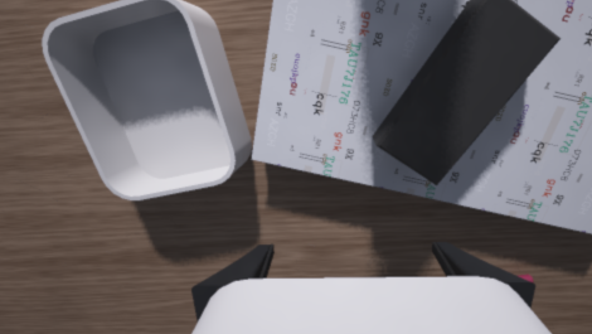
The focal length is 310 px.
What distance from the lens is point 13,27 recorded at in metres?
0.20

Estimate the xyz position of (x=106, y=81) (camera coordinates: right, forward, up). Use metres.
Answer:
(-0.113, 0.200, 0.052)

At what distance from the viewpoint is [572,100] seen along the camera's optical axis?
14.6cm

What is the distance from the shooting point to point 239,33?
0.596 feet

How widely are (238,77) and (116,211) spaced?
133 mm

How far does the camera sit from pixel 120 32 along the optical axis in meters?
0.19

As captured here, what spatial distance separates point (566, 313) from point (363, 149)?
7.85 inches

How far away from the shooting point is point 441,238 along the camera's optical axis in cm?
20.1

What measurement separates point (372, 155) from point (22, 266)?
0.931 ft

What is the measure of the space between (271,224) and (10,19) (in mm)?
198

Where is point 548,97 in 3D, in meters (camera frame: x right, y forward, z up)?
(0.131, 0.147, 0.035)

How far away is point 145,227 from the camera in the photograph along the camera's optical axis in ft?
0.76

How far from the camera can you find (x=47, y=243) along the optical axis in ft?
0.82

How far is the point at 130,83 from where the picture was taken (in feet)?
0.65
